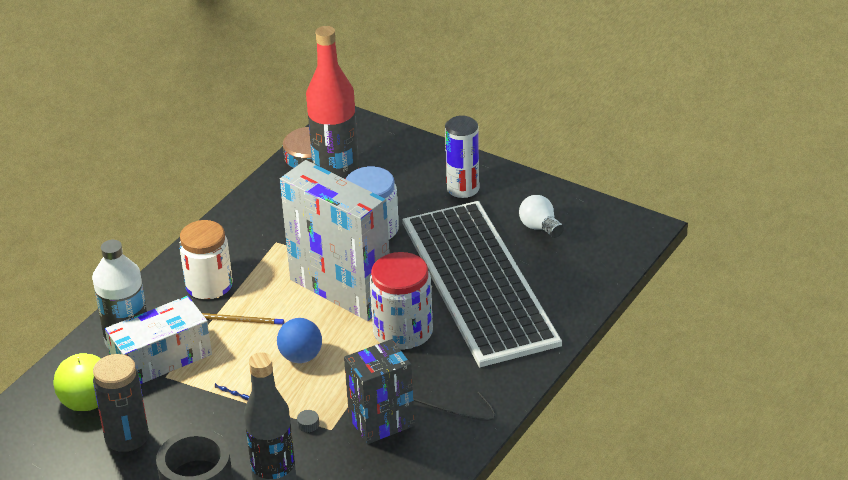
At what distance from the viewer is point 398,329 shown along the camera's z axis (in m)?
2.733

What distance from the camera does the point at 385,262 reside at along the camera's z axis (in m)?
2.731

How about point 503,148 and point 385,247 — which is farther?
point 503,148

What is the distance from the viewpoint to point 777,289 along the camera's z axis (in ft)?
12.967

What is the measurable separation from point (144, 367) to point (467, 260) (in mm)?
530

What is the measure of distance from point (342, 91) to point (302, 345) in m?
0.451

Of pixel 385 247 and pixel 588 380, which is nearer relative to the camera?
pixel 385 247

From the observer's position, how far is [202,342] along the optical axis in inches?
108.11

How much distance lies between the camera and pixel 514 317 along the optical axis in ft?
9.148

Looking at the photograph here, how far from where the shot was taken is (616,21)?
4.774m

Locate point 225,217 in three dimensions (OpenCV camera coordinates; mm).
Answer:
(-321, -36, 3024)

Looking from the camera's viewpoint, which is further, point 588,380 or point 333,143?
point 588,380

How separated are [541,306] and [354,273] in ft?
0.943

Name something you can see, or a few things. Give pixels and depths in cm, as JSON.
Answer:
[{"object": "cap", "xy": [308, 421], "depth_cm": 263.5}, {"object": "pen", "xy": [243, 319], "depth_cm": 282.0}]

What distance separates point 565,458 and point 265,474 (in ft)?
3.898

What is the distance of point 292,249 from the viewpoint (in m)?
2.848

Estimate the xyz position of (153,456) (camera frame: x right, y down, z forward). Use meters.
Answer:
(-0.378, 0.303, 2.613)

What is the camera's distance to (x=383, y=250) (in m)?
2.772
